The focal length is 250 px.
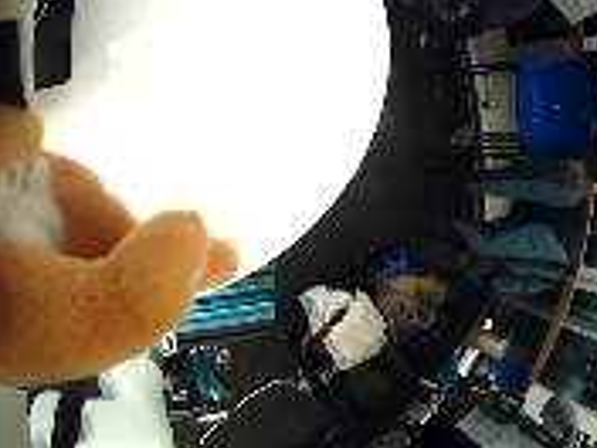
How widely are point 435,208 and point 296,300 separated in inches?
49.75

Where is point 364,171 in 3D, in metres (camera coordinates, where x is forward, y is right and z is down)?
(1.419, 0.385, -0.301)

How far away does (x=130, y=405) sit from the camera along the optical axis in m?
0.237

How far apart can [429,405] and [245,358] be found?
99.8 centimetres

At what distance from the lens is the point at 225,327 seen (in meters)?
0.550

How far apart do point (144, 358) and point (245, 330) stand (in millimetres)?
286

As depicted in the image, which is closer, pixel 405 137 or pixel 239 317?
pixel 239 317

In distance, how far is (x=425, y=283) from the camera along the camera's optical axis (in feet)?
3.662

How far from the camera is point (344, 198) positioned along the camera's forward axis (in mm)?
1390

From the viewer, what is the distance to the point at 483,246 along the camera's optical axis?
1.057 metres

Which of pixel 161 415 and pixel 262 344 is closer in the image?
pixel 161 415

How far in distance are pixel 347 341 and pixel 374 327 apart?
0.180 meters

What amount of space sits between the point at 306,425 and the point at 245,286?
6.461 ft

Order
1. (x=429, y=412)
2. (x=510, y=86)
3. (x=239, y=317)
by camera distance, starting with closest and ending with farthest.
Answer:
(x=239, y=317) → (x=429, y=412) → (x=510, y=86)

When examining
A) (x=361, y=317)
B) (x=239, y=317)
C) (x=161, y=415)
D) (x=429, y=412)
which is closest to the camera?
(x=161, y=415)

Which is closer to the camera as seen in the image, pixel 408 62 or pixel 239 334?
pixel 239 334

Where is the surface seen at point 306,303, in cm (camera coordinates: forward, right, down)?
(129.7, 4.5, 41.7)

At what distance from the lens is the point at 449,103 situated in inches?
66.46

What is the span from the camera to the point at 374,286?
130.2 centimetres

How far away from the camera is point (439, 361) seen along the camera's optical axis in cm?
80.1

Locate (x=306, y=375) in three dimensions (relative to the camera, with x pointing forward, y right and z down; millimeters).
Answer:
(1138, 45, 738)

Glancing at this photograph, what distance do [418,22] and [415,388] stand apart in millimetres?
2184

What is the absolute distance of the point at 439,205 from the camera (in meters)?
1.820
